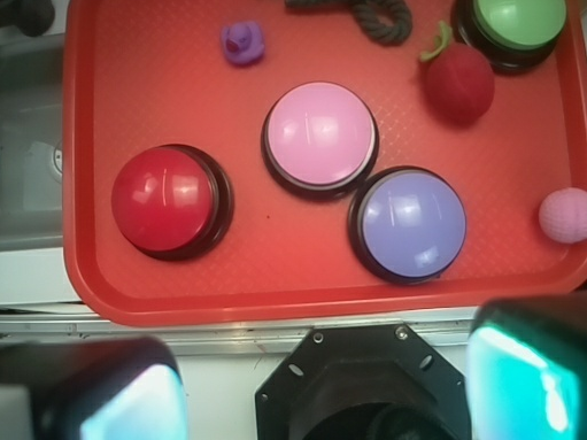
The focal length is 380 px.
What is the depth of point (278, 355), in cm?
28.3
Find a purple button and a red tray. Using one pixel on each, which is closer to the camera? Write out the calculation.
Purple button: pixel (411, 223), depth ≈ 26.0 cm
Red tray: pixel (154, 94), depth ≈ 29.0 cm
Compare the depths: 26.0 < 29.0
Answer: purple button
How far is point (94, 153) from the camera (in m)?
0.286
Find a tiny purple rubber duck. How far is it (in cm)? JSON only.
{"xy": [242, 44], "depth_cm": 27.9}
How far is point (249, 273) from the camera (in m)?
0.285
